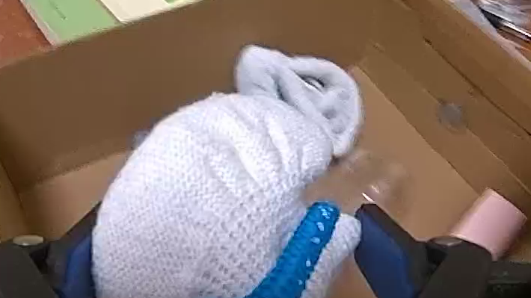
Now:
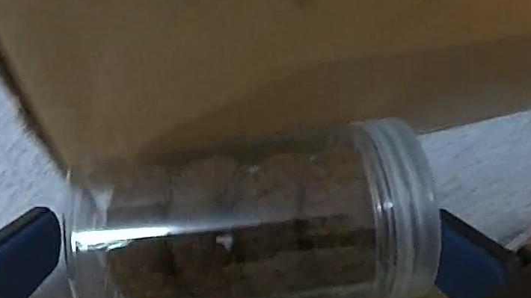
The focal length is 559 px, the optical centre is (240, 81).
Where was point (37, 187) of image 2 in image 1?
out of view
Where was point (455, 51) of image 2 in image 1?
out of view
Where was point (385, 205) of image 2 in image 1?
out of view
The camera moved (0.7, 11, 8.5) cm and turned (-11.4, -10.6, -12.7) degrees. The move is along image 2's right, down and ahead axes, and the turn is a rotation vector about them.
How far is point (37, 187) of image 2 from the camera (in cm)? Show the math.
Match in image 1: out of view, so can't triangulate
Depth by eye: about 18.1 cm
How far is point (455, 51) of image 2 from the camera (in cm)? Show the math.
Match in image 1: out of view, so can't triangulate
Depth by eye: about 13.8 cm
